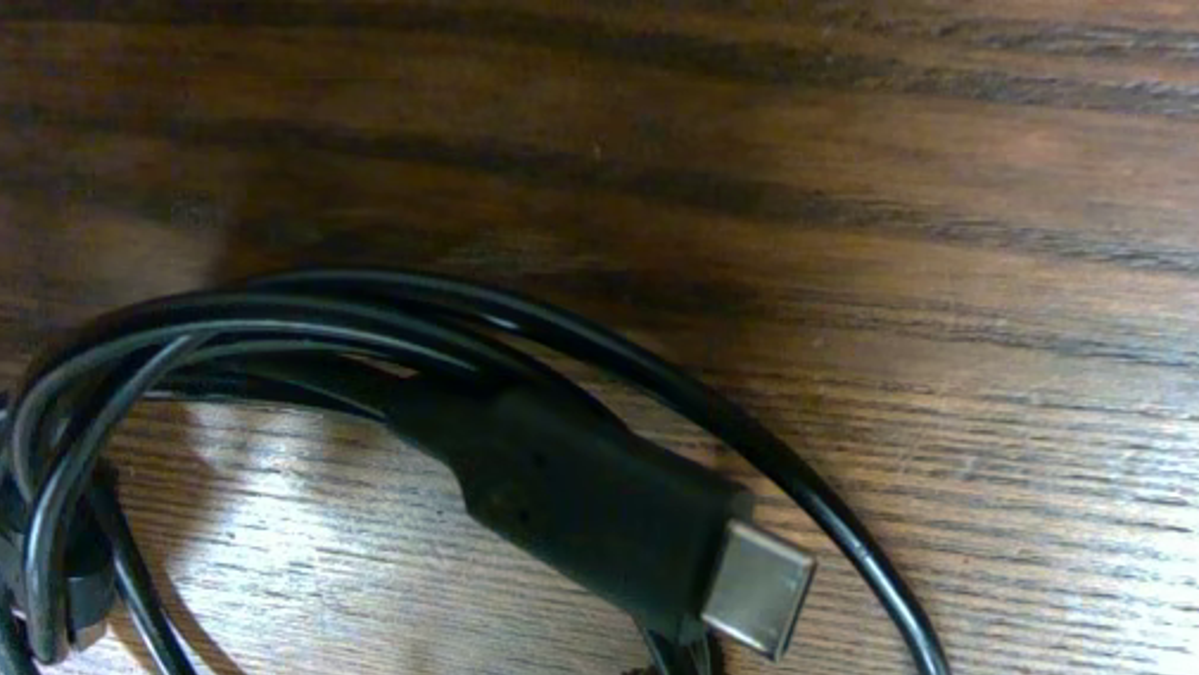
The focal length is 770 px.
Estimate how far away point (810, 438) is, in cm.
7.9
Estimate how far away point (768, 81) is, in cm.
6.5
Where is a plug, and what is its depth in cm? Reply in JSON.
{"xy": [616, 509], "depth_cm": 7.4}
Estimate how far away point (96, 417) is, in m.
0.087
